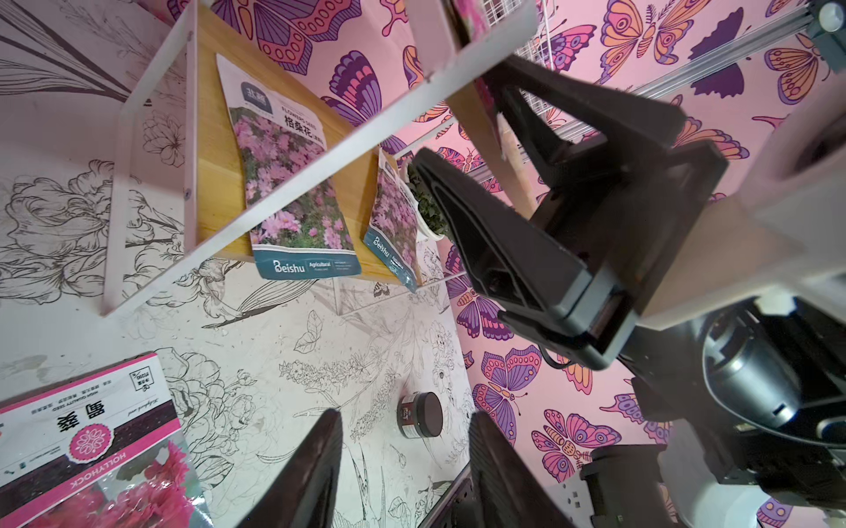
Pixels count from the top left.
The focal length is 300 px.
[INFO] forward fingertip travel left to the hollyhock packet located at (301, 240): 0.157m.
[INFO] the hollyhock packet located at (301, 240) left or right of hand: Left.
